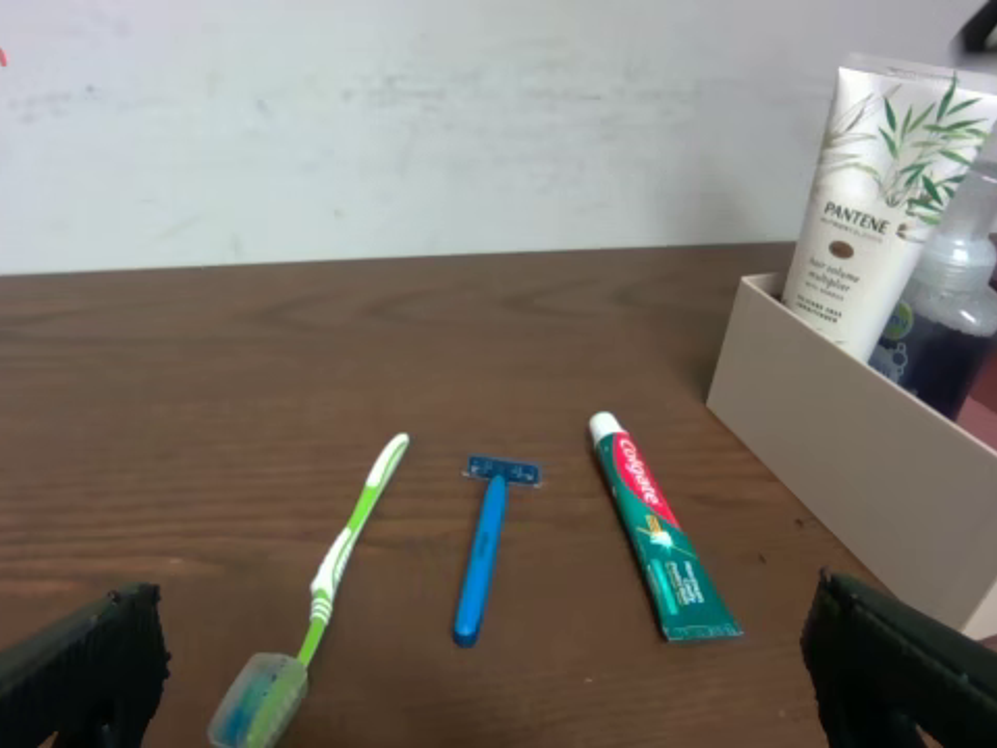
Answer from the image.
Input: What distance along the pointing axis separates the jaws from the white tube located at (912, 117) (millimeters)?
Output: 242 mm
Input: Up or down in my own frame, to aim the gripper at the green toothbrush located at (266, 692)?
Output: Down
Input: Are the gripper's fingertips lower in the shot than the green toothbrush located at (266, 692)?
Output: No
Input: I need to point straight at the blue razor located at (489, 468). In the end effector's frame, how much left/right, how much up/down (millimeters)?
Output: Right 9 mm; down 134 mm
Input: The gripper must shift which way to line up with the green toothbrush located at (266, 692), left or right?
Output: Left
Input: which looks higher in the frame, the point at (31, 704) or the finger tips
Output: The finger tips
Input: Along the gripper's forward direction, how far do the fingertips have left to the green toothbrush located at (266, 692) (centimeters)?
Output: 9.9 cm
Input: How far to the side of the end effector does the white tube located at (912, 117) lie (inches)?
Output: Right 7.6 in
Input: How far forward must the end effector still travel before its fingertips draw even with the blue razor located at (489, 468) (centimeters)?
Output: 23.6 cm
